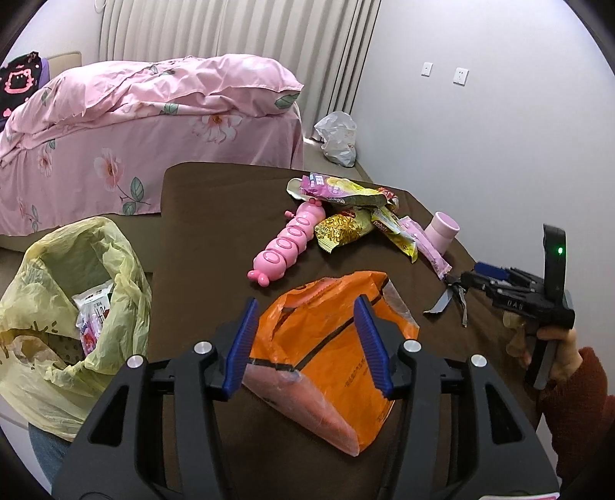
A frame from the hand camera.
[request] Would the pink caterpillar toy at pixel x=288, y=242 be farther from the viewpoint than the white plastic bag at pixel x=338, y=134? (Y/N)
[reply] N
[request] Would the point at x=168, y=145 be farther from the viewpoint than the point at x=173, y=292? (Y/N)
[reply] Y
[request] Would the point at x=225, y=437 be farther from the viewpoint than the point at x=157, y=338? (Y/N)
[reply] N
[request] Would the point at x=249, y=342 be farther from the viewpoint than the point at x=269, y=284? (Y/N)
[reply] N
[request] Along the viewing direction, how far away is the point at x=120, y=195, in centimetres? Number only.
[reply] 47.4
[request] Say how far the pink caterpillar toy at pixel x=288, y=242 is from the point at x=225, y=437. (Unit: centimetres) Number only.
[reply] 18.5
